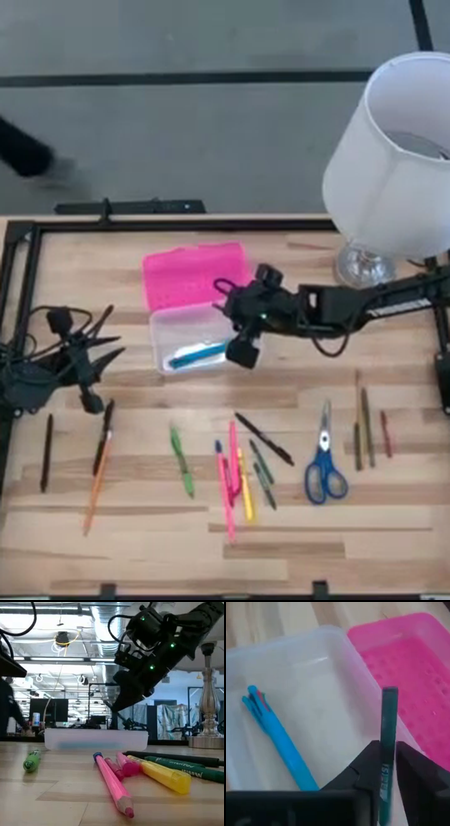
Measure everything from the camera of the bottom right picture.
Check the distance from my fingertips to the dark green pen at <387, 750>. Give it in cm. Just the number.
1.0
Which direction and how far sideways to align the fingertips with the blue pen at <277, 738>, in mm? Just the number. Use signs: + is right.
-89
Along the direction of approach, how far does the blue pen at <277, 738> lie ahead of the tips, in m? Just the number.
0.061
